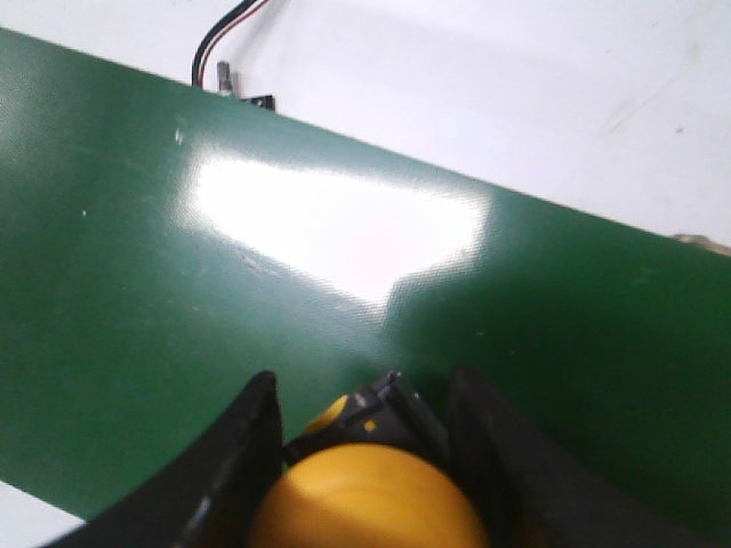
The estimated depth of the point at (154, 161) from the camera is 19.4 centimeters.
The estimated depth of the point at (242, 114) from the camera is 19.0 centimeters.
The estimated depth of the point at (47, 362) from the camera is 19.5 centimeters.
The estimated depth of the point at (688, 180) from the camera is 23.4 centimeters.
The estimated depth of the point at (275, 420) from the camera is 10.5 centimeters.
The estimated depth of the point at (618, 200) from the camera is 23.7 centimeters.
